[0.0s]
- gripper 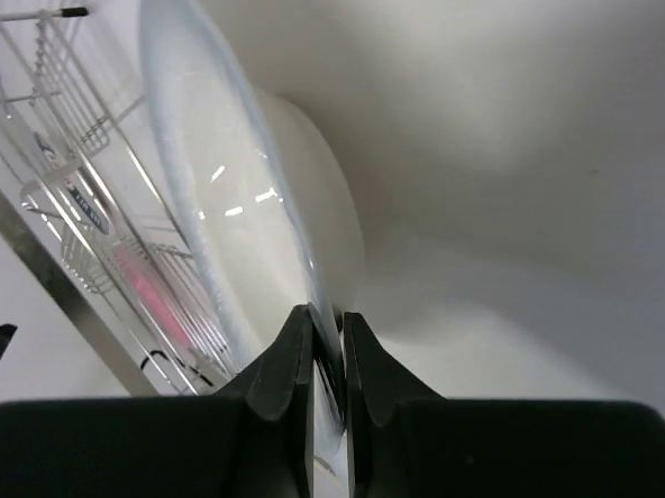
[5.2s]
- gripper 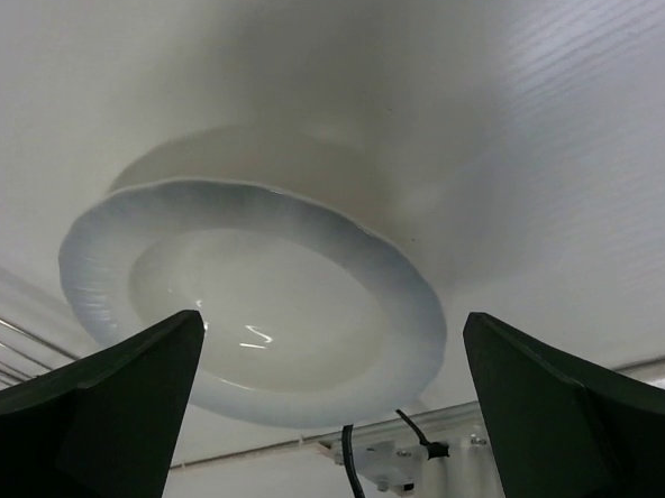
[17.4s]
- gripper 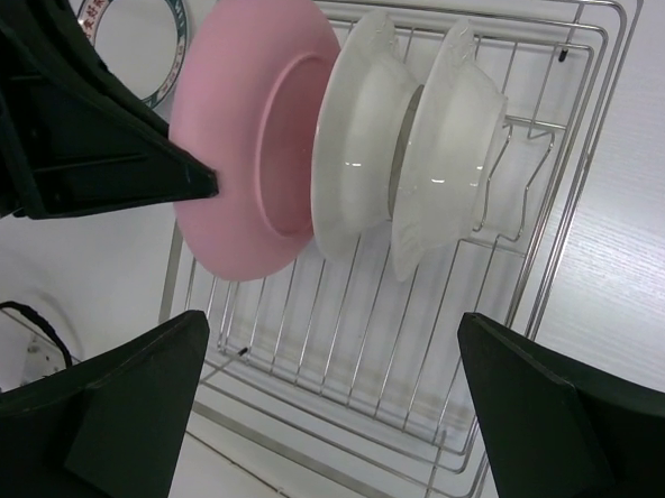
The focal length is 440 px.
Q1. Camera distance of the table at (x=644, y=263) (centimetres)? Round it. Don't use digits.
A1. Thirty-five centimetres.

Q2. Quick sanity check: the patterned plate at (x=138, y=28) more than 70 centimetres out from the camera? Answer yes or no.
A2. No.

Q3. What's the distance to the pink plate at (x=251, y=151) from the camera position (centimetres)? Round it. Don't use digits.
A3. Twenty-four centimetres.

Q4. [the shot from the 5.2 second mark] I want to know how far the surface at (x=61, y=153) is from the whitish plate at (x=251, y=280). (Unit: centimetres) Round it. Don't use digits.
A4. Ten centimetres.

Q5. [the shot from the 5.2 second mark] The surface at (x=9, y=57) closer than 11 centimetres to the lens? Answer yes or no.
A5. No.

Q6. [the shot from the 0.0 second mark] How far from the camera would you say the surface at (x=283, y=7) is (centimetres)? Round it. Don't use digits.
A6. Fourteen centimetres.

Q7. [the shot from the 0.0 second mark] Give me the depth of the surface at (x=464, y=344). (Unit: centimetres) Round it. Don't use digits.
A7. Seventeen centimetres.

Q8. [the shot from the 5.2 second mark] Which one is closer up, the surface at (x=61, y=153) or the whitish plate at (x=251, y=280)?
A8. The surface at (x=61, y=153).

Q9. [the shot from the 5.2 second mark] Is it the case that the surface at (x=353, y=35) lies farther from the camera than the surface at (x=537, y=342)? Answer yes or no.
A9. Yes.

